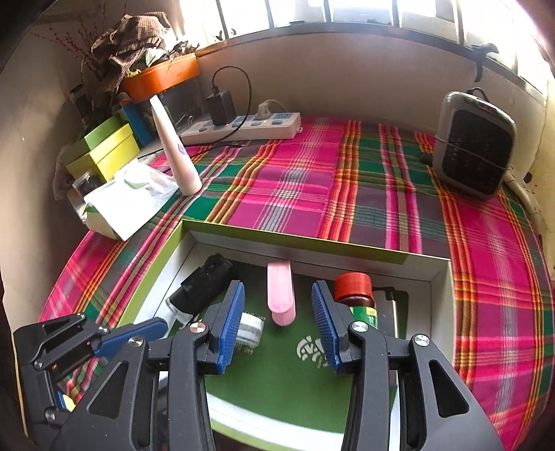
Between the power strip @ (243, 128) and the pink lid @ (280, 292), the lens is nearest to the pink lid.
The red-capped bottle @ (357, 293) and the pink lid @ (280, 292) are 5 cm apart.
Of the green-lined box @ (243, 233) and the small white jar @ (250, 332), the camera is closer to the small white jar.
